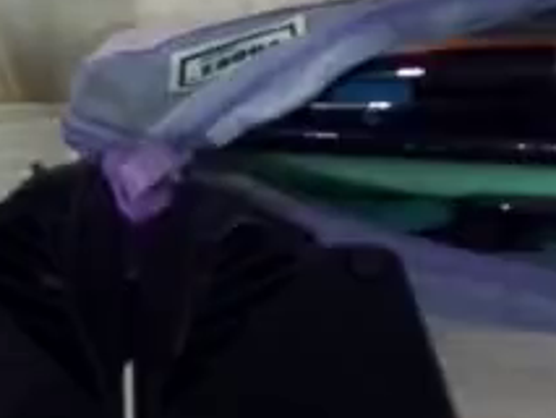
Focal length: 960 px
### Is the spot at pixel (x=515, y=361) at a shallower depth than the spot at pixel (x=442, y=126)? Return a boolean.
False

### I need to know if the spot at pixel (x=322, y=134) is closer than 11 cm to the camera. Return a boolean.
False

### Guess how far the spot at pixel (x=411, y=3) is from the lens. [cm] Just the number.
22.0

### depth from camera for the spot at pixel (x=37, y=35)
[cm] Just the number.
33.5

